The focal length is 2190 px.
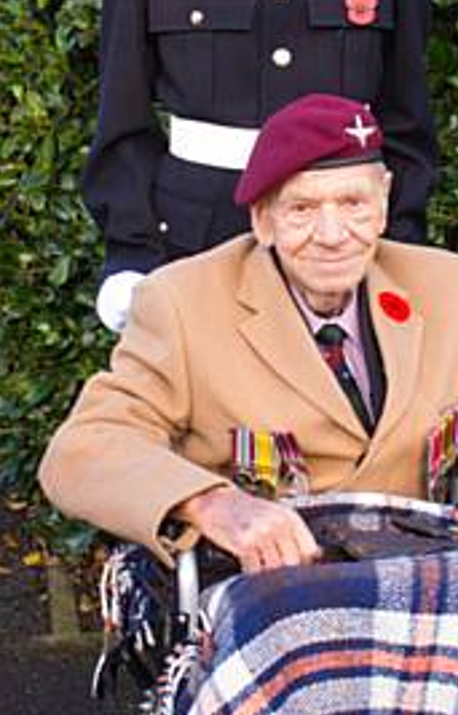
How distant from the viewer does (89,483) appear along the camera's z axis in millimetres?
3334

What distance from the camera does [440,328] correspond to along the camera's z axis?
3642mm

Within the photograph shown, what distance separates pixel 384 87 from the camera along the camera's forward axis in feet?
14.4

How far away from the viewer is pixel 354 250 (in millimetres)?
3469

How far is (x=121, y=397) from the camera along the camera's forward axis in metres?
3.47

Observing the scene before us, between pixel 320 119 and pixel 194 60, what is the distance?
2.86ft

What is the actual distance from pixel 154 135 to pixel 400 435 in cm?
106

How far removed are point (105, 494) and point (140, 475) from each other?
2.5 inches

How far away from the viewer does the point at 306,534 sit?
10.4 feet

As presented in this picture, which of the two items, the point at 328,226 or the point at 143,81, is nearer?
the point at 328,226

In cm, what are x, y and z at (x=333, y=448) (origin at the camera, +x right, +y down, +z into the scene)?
(17, 15, 352)

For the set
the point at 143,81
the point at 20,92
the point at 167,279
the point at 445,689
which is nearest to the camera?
the point at 445,689

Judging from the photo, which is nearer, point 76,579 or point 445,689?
point 445,689

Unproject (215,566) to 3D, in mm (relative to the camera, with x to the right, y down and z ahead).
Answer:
(-20, 324, 3413)

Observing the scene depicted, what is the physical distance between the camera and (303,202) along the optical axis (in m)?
3.45

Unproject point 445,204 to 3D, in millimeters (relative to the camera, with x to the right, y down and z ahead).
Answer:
(515, -362, 5182)

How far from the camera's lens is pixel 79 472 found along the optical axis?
3.36 metres

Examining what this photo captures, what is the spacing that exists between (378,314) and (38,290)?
7.72 feet

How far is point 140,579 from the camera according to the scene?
3595 millimetres

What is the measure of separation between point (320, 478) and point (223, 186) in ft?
2.71

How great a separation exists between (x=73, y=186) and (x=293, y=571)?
8.62 feet

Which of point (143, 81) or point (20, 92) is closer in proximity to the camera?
point (143, 81)

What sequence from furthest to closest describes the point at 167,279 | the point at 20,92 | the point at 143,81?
the point at 20,92, the point at 143,81, the point at 167,279
